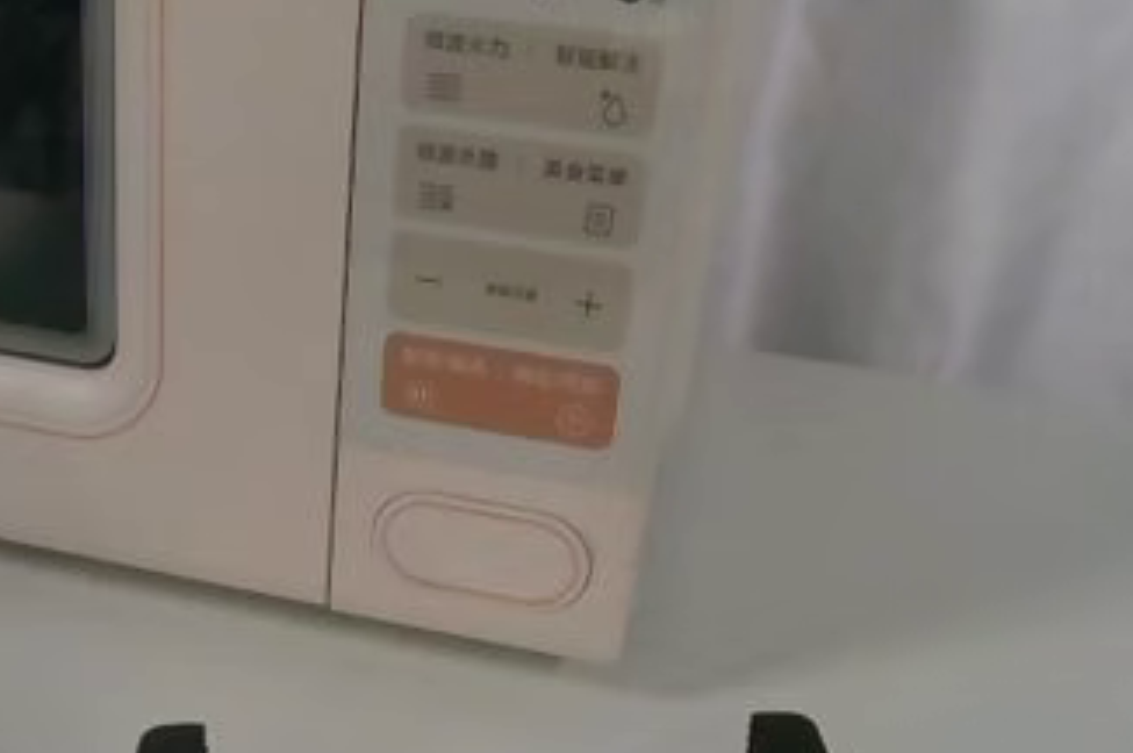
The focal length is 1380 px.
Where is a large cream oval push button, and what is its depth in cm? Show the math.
Location: (451, 542)
Endpoints: (378, 528), (587, 569)
Span in pixels = √((587 − 378)² + (569 − 528)²) = 213 px
True span ≈ 5.6 cm
Distance from the camera = focal length × true span / span in pixels = 1380 × 5.6 / 213 = 36.3 cm
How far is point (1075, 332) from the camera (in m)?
0.65
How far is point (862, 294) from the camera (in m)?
0.67
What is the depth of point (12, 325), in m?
0.38
